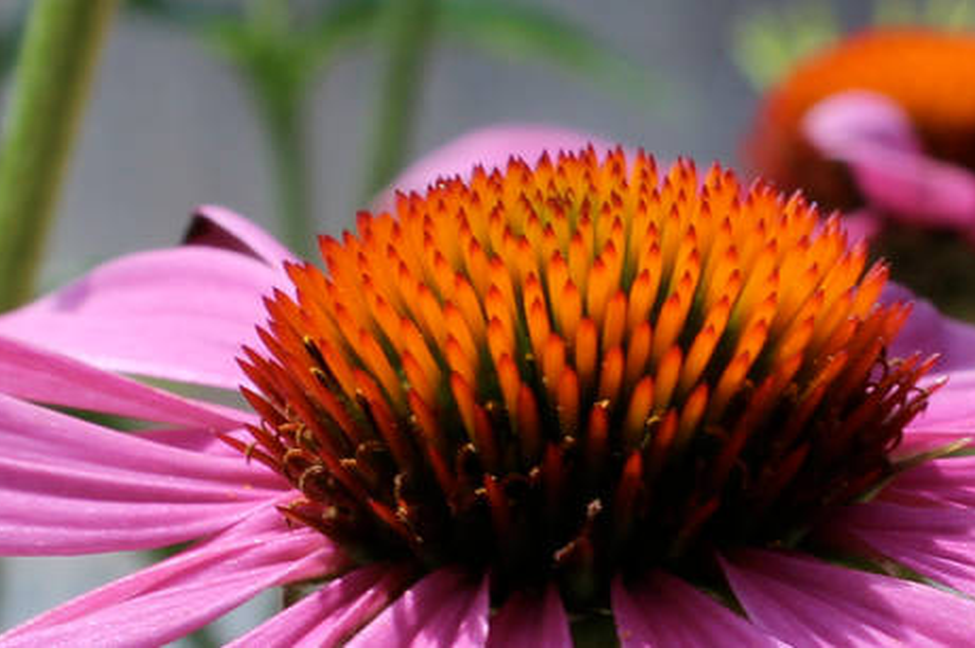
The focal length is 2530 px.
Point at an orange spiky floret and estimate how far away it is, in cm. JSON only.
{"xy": [579, 373], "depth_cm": 12.6}
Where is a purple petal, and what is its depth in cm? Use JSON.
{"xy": [155, 314], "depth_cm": 14.1}
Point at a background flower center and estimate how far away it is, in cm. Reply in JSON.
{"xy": [948, 113], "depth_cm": 22.0}
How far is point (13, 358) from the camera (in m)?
0.128
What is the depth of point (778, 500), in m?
0.126
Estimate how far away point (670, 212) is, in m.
0.133
